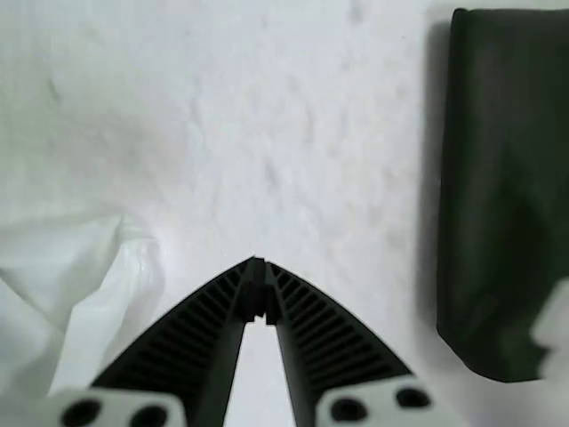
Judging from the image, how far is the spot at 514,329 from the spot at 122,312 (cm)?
18.4 centimeters
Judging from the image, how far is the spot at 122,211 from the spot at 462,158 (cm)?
15.5 centimeters
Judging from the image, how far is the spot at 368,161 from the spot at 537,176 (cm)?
7.4 centimeters
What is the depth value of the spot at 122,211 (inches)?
7.4 inches
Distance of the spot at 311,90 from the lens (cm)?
17.8 centimeters
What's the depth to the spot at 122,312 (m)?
0.186 meters
